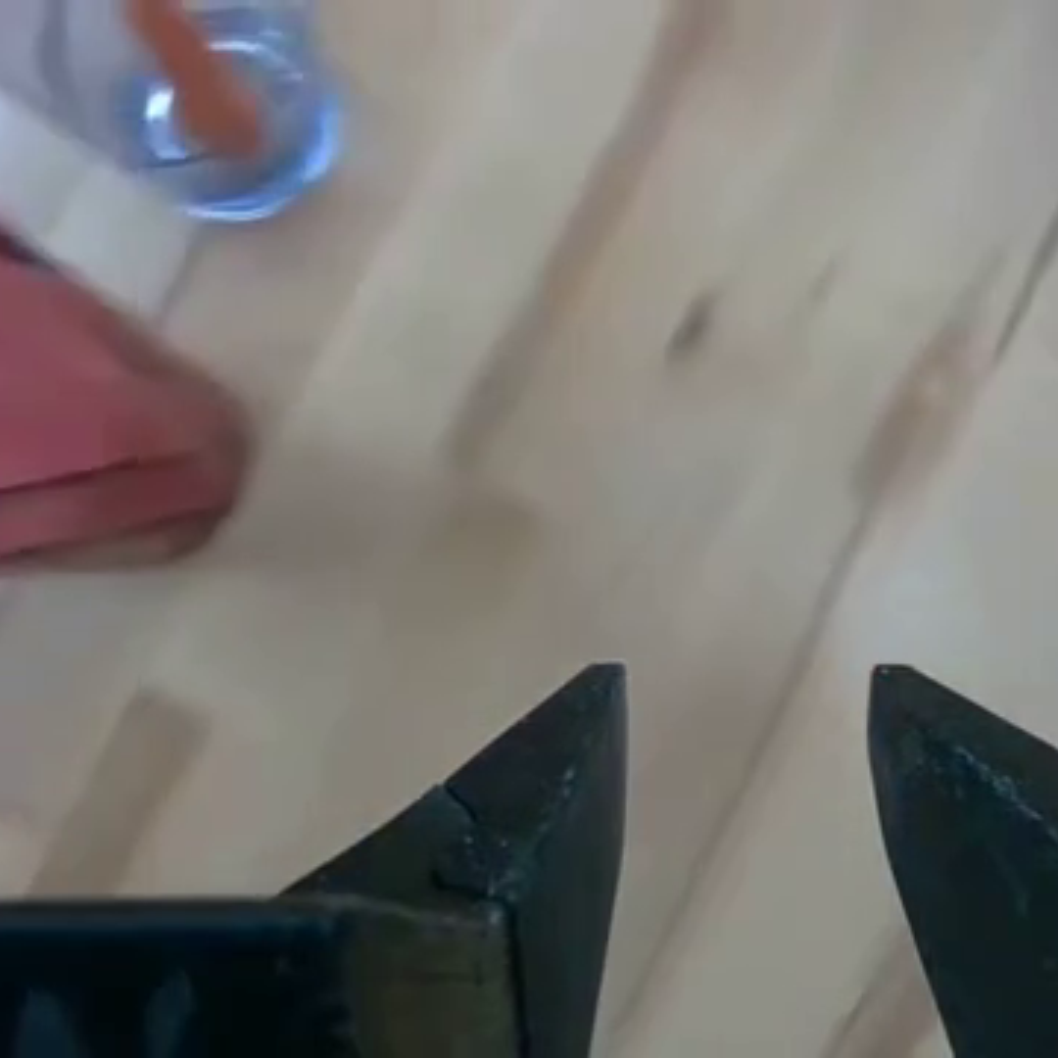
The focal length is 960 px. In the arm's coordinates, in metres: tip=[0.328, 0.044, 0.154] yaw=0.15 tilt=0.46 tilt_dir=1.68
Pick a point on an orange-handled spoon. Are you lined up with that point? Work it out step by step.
Orange-handled spoon: at (180, 66)
Going straight down, the gripper lands at: (691, 670)
Gap right in the image ≈ -0.130 m
Gap up in the image ≈ 0.151 m
Image right, in the arm's axes = (cos(yaw), sin(yaw)) = (cos(0.15), sin(0.15)) = (0.989, 0.149)
Image up, in the arm's axes = (-sin(yaw), cos(yaw)) = (-0.149, 0.989)
Move = gap right × image right + gap up × image up = -0.130 × (0.989, 0.149) + 0.151 × (-0.149, 0.989) = (-0.151, 0.130) m
Goal = tip + move = (0.328, 0.044) + (-0.151, 0.130) = (0.177, 0.174) m
Length of the move = √((-0.151)² + 0.130²) = 0.199 m
Lined up (within 0.02 m)? 0.199 ≥ 0.02, so no
